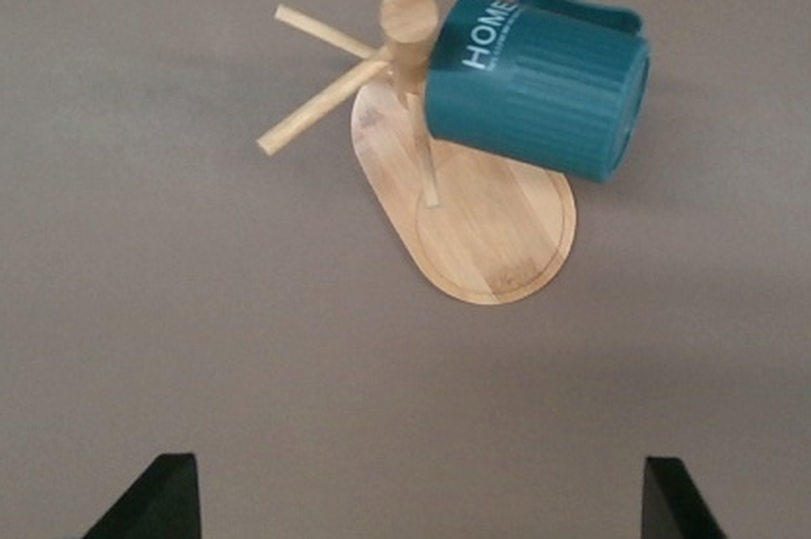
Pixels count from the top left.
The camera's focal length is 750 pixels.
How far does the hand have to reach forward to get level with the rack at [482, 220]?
about 44.3 cm

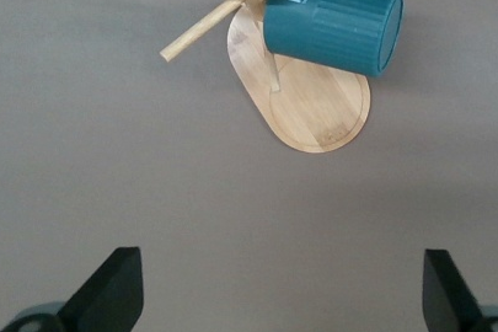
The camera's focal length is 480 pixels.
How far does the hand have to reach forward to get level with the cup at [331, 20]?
about 21.6 cm

